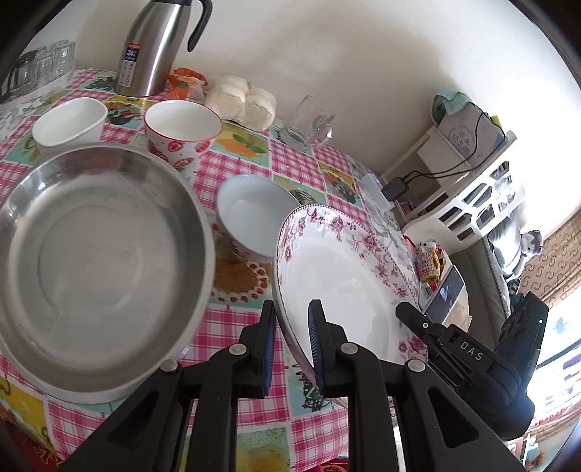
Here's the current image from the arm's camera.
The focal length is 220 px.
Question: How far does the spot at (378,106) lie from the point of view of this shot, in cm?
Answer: Approx. 53.5 cm.

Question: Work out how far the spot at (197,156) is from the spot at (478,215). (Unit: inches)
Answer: Approx. 32.7 in.

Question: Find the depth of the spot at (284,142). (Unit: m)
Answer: Approx. 0.469 m.

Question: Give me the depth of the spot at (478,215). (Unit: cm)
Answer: Approx. 56.0 cm.

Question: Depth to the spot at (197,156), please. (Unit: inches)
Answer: Approx. 10.3 in.

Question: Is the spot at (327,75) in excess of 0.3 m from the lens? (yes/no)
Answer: Yes.

